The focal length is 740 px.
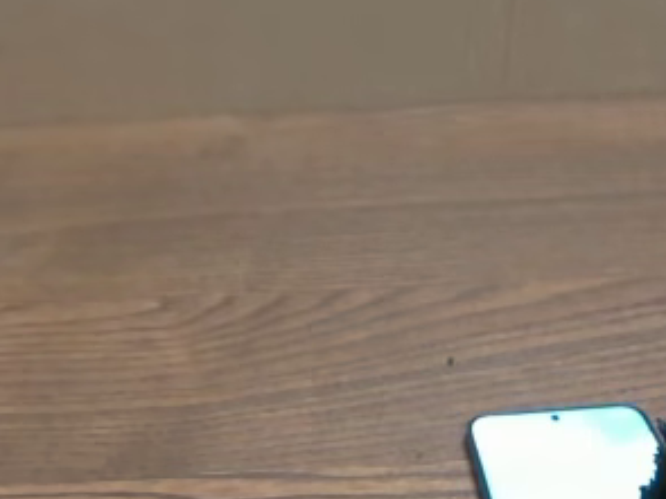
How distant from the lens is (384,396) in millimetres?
340

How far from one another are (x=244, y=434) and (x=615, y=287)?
0.698ft

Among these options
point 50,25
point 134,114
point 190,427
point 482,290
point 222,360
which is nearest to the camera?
point 190,427

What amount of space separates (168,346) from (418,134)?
0.928 feet

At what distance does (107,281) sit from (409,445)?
0.204m

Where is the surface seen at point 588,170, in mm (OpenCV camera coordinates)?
(176, -55, 509)

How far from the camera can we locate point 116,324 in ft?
1.279

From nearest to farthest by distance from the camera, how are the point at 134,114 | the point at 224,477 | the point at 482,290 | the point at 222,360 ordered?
1. the point at 224,477
2. the point at 222,360
3. the point at 482,290
4. the point at 134,114

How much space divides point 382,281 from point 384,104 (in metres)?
0.250

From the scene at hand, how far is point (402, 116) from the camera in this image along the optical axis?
0.599 meters

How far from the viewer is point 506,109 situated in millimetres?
604

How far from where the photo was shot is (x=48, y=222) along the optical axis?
0.481 meters

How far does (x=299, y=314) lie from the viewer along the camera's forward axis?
0.390 m

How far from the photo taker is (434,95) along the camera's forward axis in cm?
61.8

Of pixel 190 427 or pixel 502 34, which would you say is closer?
pixel 190 427

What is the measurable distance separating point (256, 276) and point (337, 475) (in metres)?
0.146

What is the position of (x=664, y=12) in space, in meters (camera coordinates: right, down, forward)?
(0.268, -0.192, 0.587)

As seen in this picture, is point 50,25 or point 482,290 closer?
point 482,290

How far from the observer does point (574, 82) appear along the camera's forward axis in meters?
0.616

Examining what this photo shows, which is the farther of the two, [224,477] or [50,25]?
[50,25]

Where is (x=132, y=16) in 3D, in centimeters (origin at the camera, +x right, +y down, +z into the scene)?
(-16.1, -18.6, 57.2)

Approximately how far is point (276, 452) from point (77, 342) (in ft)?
0.428

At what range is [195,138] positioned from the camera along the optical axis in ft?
1.894
